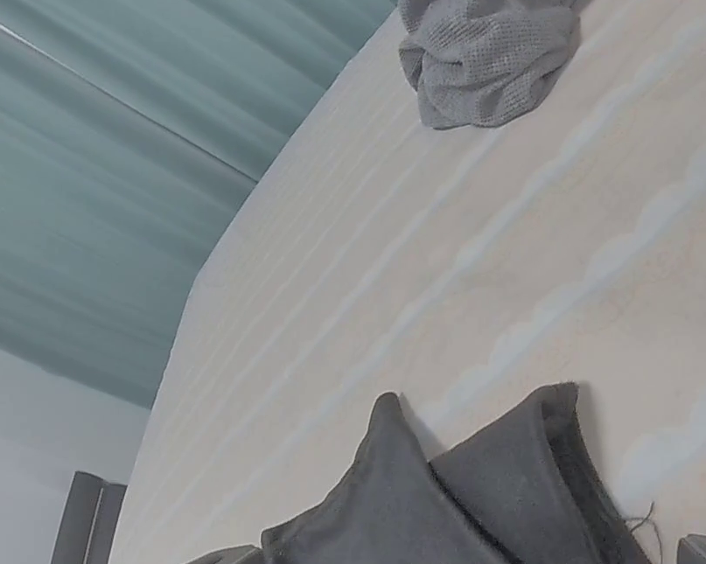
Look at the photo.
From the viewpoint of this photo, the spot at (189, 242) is 74.7in away.
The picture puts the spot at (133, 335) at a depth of 89.2in.
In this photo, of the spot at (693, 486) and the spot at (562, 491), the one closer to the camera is the spot at (693, 486).
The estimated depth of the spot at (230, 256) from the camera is 44.9in.
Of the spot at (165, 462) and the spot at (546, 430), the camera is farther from the spot at (165, 462).
